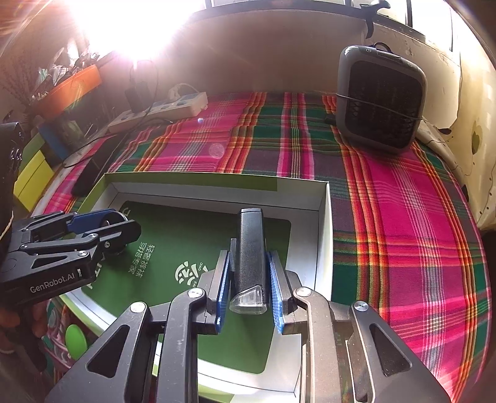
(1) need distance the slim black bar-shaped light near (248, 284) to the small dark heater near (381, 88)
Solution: roughly 23.6 cm
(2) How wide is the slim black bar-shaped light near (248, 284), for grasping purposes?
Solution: It's about 1.8 cm across.
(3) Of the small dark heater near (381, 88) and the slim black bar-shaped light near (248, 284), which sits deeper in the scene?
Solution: That would be the small dark heater.
